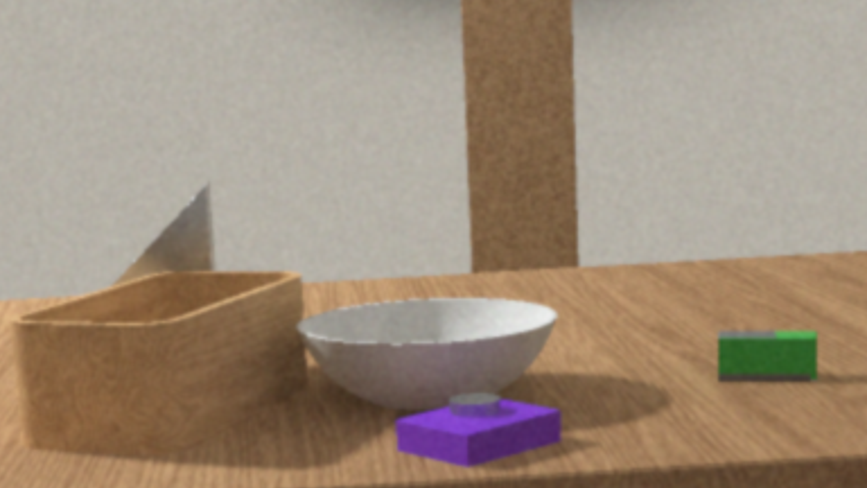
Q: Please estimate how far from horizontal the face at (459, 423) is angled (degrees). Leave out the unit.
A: 7
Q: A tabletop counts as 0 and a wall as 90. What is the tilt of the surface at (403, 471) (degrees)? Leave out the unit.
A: 1
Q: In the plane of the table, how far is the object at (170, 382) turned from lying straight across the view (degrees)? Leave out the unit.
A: 70
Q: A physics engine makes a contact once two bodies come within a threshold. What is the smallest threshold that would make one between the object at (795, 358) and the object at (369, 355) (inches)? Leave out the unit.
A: 4
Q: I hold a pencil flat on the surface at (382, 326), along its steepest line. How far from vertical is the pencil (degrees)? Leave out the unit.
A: 29
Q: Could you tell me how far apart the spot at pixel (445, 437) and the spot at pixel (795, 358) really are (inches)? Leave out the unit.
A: 11
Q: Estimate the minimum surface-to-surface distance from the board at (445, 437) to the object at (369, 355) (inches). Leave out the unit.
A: 1
